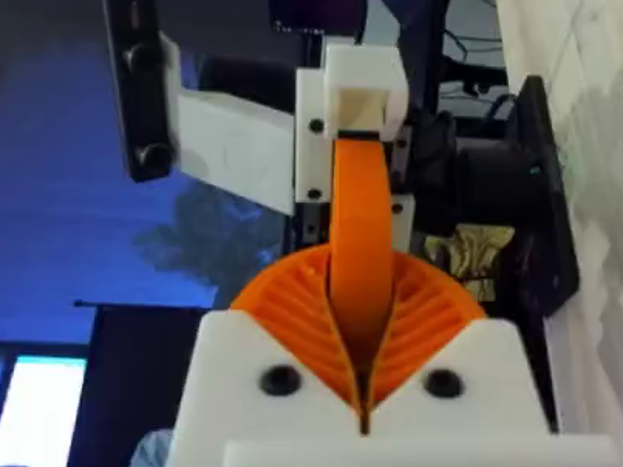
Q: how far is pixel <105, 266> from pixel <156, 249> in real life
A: about 0.23 m
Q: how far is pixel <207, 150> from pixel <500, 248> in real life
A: about 0.29 m
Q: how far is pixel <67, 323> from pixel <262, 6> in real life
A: about 1.88 m
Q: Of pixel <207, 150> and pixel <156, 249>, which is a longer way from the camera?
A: pixel <156, 249>
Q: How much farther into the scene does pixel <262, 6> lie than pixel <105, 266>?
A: about 0.49 m
